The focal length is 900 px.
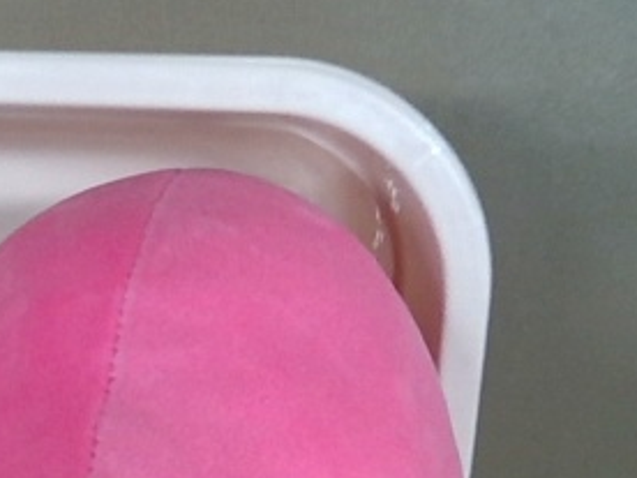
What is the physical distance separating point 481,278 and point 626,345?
0.607 feet

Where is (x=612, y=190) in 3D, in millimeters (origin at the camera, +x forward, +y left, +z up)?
(387, -116, 18)

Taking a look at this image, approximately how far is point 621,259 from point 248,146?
6.35 inches

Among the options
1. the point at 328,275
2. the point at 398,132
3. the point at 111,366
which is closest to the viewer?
the point at 111,366

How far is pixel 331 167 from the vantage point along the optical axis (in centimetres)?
35.6

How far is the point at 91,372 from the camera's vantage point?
0.17m

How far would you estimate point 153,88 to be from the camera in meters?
0.22

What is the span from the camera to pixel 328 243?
0.21 meters

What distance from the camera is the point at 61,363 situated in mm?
175

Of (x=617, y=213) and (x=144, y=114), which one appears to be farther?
(x=617, y=213)

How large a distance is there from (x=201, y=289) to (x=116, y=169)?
0.19 metres

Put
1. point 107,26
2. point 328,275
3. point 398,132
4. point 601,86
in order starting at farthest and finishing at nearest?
point 601,86 → point 107,26 → point 398,132 → point 328,275

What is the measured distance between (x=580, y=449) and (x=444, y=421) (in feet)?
0.70

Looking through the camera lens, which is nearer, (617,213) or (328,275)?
(328,275)

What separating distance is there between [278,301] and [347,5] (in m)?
0.20

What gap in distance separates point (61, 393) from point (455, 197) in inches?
4.42

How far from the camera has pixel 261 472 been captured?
0.548 ft

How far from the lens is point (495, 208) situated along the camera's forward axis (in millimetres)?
383

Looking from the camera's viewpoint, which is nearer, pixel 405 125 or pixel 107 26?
pixel 405 125

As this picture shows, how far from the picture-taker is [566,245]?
0.39 m

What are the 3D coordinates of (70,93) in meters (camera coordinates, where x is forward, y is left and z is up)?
(0.220, 0.061, 0.036)

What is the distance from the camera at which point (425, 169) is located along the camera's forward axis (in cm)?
23.1

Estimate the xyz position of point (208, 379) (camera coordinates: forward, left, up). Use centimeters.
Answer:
(17.5, 2.2, -2.8)
